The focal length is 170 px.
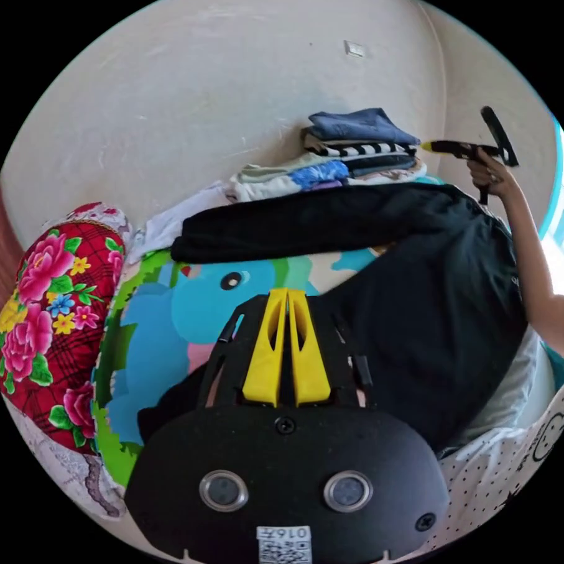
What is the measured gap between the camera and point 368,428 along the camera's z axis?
0.040 m

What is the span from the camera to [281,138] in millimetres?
586

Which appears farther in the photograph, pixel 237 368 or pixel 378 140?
pixel 378 140

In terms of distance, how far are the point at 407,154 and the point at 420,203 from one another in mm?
244

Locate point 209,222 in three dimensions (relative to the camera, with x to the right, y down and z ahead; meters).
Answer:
(-0.186, -0.154, 0.416)

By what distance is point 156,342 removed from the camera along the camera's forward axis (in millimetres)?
249

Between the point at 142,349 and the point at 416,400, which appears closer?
the point at 416,400

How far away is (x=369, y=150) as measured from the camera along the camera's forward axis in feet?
1.352

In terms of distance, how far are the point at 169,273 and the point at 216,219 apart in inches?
7.00

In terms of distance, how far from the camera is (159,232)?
0.531 meters

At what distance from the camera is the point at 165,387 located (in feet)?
0.645

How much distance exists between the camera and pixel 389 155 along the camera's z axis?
1.371ft

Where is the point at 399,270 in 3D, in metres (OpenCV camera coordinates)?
(0.191, -0.020, 0.245)

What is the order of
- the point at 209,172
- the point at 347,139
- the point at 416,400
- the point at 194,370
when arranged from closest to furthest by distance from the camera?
the point at 416,400
the point at 194,370
the point at 347,139
the point at 209,172

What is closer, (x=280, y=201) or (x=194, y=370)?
(x=194, y=370)

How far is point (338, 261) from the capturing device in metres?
0.298

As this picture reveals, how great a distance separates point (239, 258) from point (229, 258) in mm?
22

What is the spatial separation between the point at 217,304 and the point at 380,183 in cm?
61.8

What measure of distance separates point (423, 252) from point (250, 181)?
444 millimetres

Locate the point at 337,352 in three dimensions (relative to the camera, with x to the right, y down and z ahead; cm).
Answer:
(2.6, 3.2, 7.4)

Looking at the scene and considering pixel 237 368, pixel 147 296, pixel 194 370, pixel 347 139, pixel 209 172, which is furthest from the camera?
pixel 209 172

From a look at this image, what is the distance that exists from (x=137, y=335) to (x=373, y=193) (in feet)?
2.226

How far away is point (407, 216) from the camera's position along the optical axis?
322 millimetres
